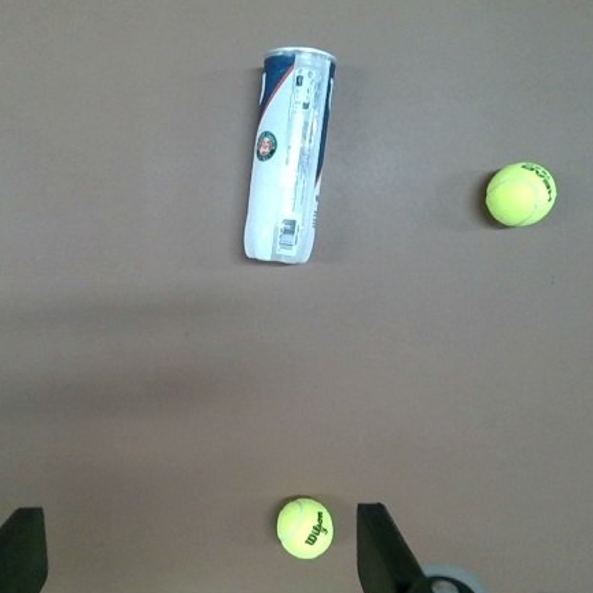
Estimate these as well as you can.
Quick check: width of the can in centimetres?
7.1

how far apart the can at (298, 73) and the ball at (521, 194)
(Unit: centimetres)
25.8

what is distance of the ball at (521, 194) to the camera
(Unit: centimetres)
53.7

